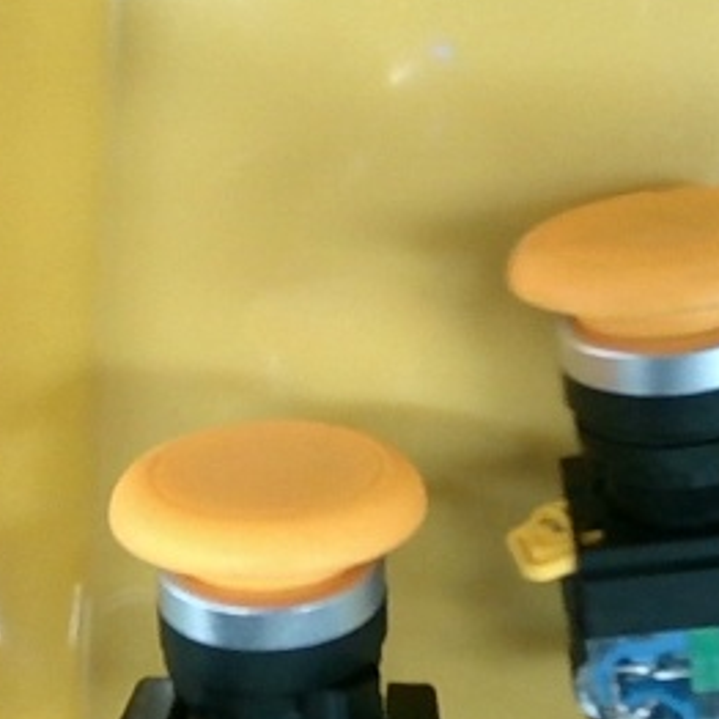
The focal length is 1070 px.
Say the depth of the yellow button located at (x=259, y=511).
14.0 centimeters

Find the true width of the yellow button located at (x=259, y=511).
4.3 centimeters

